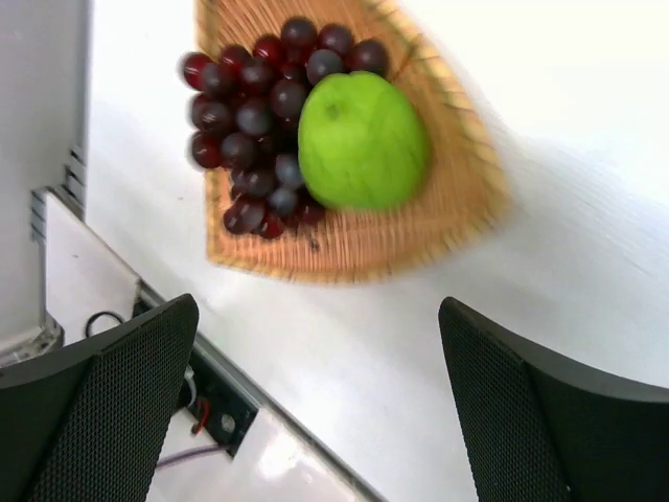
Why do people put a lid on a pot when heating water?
A lid keeps the heat in, so the water boils sooner.
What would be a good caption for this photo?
A gripper reaches toward a basket of dark grapes and a green fruit on a white surface.
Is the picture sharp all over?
No, parts of it look blurry, especially toward the edges.
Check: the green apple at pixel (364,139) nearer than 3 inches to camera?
No.
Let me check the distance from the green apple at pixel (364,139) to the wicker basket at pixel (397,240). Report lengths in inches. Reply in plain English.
It's about 3.5 inches.
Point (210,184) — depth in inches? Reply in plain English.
The depth is 12.7 inches.
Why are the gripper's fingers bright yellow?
They aren't; they're black.
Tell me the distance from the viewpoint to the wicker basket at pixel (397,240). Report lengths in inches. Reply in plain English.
Its depth is about 10.4 inches.
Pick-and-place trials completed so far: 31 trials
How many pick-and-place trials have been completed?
31 trials have been completed so far.
